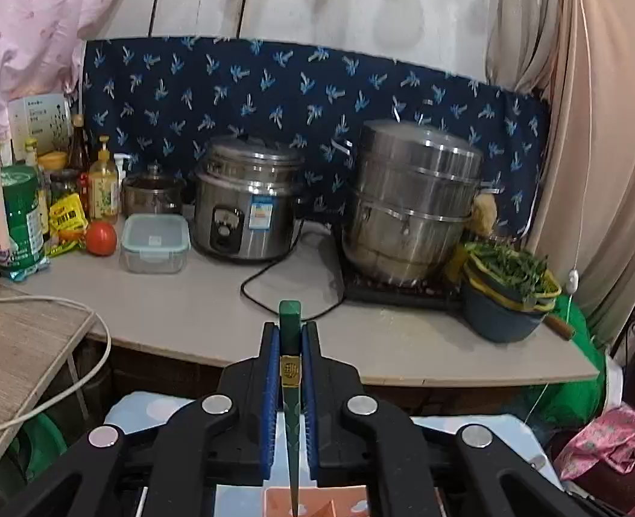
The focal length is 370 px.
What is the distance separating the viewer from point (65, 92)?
851mm

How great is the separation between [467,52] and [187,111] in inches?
35.60

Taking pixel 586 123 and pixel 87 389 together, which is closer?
pixel 87 389

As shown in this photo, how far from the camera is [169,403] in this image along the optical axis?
1.613 feet

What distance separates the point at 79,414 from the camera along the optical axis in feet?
1.916

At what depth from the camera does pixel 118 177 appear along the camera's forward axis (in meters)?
0.858

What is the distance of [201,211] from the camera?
78.9 centimetres

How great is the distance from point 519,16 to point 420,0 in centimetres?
33.3

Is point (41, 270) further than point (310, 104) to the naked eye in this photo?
No

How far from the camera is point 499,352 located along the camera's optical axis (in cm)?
69.9

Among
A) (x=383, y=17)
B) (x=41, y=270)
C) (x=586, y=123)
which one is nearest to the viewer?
(x=41, y=270)

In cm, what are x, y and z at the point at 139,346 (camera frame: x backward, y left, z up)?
(-53.4, 28.3, -14.6)

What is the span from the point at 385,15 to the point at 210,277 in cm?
91.4

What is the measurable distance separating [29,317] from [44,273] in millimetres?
196

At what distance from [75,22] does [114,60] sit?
0.188m

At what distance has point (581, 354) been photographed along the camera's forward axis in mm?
725

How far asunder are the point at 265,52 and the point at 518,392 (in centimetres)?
114.6

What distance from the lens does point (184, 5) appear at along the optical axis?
88.6 centimetres

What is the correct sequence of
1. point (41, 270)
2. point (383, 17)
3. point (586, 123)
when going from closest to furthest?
point (41, 270), point (586, 123), point (383, 17)

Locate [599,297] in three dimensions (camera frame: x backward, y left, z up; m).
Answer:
(-1.079, -1.051, -0.162)

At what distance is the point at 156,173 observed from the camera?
930 mm

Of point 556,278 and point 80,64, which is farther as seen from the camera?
point 556,278

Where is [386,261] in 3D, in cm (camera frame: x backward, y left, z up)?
(-75.8, -14.2, -0.6)
